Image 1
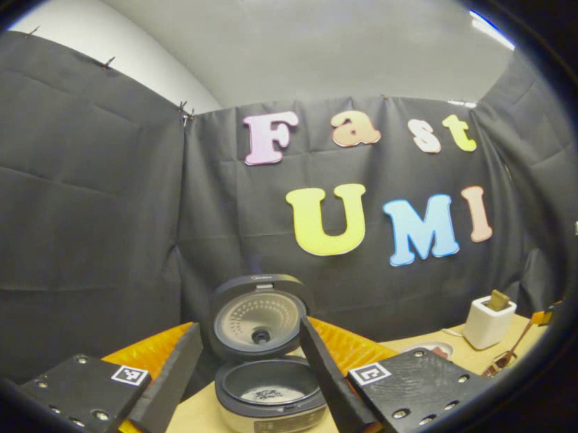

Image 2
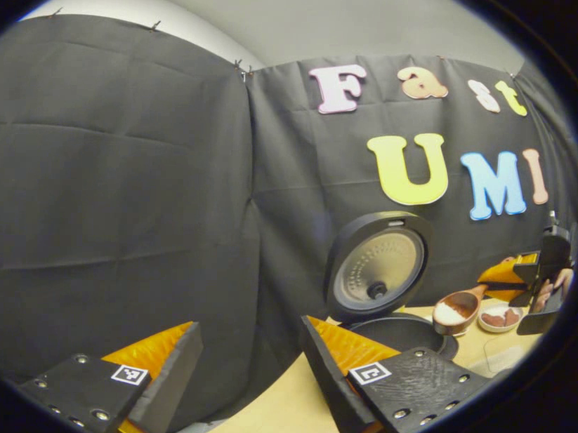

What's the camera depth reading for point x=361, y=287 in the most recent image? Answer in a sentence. Point x=361, y=287 in the most recent image sits about 17.5 in away.
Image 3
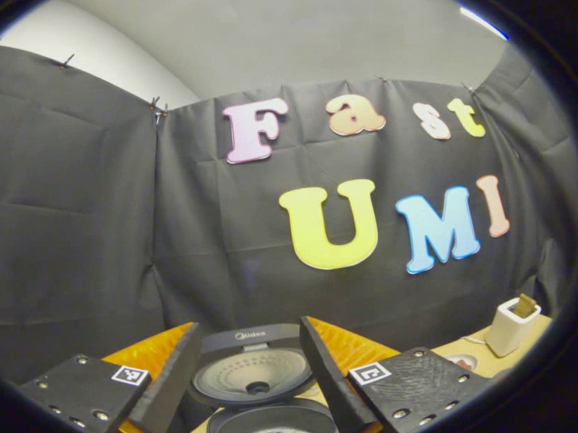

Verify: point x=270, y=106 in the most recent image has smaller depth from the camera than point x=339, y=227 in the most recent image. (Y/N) N.
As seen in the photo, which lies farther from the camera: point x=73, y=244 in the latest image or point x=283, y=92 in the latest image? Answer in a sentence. Point x=283, y=92 in the latest image, it's more distant.
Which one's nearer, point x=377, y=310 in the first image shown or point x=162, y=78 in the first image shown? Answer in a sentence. The nearer one is point x=377, y=310 in the first image shown.
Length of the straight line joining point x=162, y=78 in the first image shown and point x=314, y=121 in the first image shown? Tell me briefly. Best guess: 88.7 in.
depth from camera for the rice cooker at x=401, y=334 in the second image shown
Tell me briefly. Roughly 15.2 in.
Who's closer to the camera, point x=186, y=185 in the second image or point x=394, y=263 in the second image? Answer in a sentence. It's point x=394, y=263 in the second image.
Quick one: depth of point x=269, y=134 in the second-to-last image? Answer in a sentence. Point x=269, y=134 in the second-to-last image sits about 40.6 in away.
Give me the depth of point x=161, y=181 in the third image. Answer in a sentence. It's roughly 34.4 in from the lens.
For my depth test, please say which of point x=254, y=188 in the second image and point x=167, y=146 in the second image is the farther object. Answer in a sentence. Point x=254, y=188 in the second image, it's more distant.
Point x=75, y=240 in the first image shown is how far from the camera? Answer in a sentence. It's roughly 19.1 in from the lens.
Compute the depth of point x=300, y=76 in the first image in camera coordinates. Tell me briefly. Around 105.1 in.
